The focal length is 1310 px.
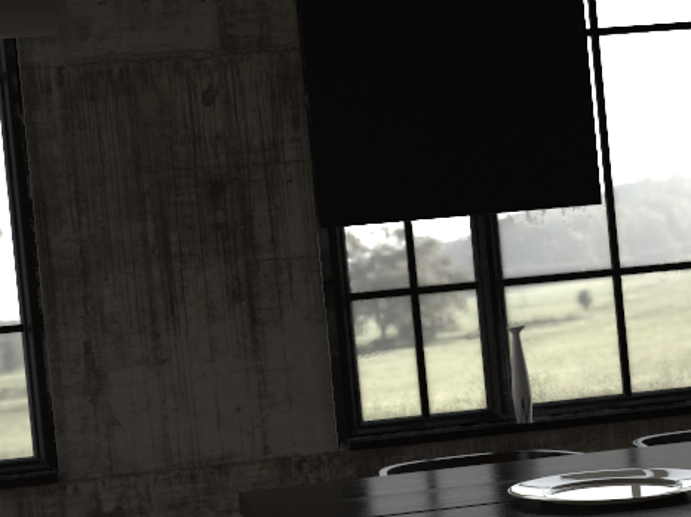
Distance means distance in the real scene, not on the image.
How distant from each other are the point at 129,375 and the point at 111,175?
31.9 inches

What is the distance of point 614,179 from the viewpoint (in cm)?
579

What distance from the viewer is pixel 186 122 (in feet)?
17.6

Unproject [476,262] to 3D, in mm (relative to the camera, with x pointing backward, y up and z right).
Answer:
(-5649, -22, 555)

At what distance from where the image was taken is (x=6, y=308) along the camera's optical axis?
5272mm

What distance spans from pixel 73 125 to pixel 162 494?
5.02 feet

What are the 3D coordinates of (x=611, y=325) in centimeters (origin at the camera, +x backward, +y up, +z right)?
(-575, -29, 114)

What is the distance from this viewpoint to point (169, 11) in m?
5.36

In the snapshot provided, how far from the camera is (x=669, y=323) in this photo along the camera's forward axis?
5795 millimetres

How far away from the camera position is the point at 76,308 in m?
5.23

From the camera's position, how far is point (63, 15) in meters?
5.28

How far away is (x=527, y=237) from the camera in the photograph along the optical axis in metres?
5.70

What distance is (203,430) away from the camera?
5290 mm

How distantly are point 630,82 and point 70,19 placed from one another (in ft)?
7.88

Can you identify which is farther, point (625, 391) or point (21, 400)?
point (625, 391)

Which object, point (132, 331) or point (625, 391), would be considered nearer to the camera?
point (132, 331)

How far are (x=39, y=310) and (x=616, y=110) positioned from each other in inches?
102

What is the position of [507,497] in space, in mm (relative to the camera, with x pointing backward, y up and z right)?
(-3504, -637, 432)

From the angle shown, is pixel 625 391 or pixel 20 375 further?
pixel 625 391

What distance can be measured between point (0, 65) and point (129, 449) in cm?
164

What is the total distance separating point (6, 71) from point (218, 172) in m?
0.95
